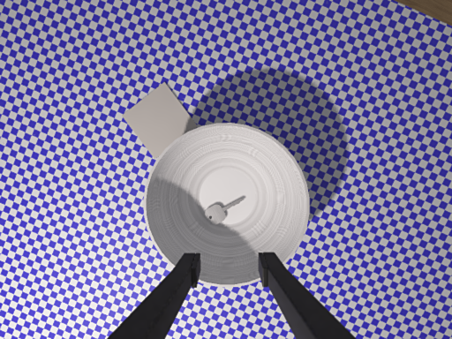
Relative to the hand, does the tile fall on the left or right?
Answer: Left.
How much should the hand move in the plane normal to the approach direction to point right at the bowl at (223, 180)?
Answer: 0.6 centimeters left / 1.6 centimeters up.
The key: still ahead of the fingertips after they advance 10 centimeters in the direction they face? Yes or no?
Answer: Yes.
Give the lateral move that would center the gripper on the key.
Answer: 1.2 centimeters left.
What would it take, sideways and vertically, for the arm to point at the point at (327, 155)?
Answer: 13.2 centimeters right / 4.9 centimeters up.
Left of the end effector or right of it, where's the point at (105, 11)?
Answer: Left.
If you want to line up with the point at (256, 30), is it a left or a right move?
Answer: Right.
